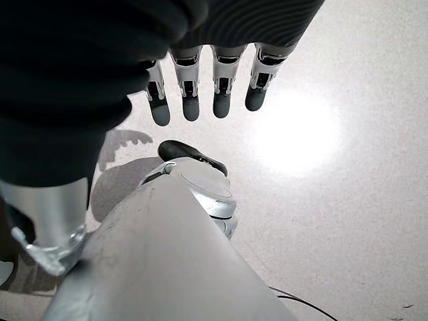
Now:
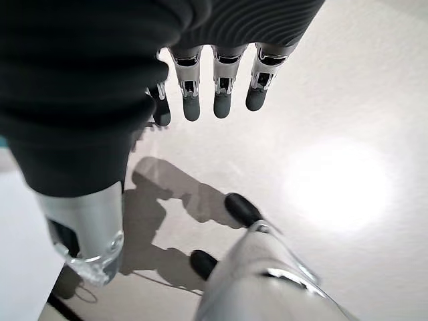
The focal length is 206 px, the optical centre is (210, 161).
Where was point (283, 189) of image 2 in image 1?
[216, 135]
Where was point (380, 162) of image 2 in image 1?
[296, 80]
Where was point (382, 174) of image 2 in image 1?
[301, 92]
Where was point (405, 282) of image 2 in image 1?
[349, 188]
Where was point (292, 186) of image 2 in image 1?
[223, 129]
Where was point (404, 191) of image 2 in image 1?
[324, 102]
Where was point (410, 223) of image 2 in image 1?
[338, 131]
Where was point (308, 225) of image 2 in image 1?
[249, 162]
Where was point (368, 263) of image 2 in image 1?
[312, 180]
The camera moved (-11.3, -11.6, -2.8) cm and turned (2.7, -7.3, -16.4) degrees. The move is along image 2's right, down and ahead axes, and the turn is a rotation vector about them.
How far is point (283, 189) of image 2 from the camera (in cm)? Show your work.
In image 1: (216, 135)
Lens distortion: small
Without the rotation = (216, 135) rotated by (-2.7, 7.3, 16.4) degrees = (248, 151)
Disparity in y = 151 − 189 = -38 px
Pixels from centre = 151 − 161 = -10 px
Depth = (focal length × move down − pixels from centre × move ahead) ÷ disparity = (206 × (-11.6) − (-10) × (-2.8)) ÷ (-38) = (-2389.6 − 28) ÷ (-38) = -2417.6 ÷ (-38) = 63.6 cm
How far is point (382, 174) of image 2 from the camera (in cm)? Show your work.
In image 1: (301, 92)
Lens distortion: small
Without the rotation = (301, 92) rotated by (-2.7, 7.3, 16.4) degrees = (349, 132)
Disparity in y = 132 − 174 = -42 px
Pixels from centre = 132 − 161 = -29 px
Depth = (focal length × move down − pixels from centre × move ahead) ÷ disparity = (206 × (-11.6) − (-29) × (-2.8)) ÷ (-42) = (-2389.6 − 81.2) ÷ (-42) = -2470.8 ÷ (-42) = 58.8 cm
